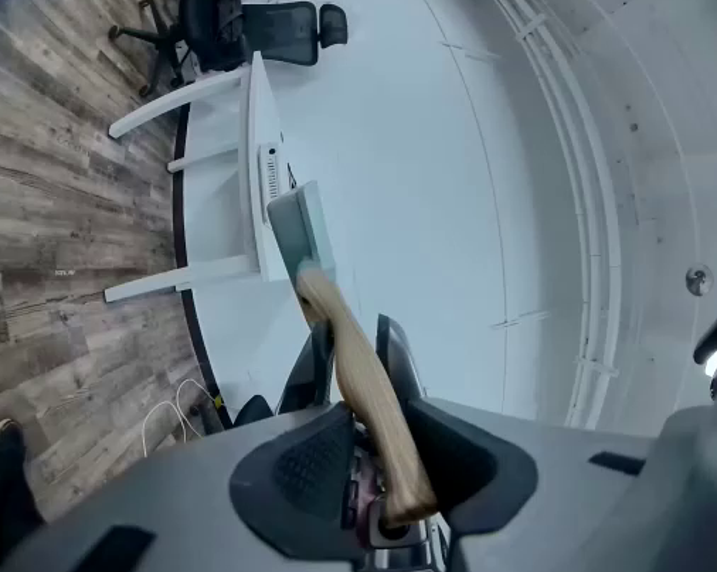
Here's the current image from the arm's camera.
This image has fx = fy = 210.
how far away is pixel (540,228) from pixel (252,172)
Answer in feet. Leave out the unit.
6.7
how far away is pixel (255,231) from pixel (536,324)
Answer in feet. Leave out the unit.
6.8
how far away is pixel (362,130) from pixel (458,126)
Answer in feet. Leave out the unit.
2.4
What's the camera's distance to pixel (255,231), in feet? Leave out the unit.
2.0
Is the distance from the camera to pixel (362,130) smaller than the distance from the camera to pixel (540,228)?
Yes
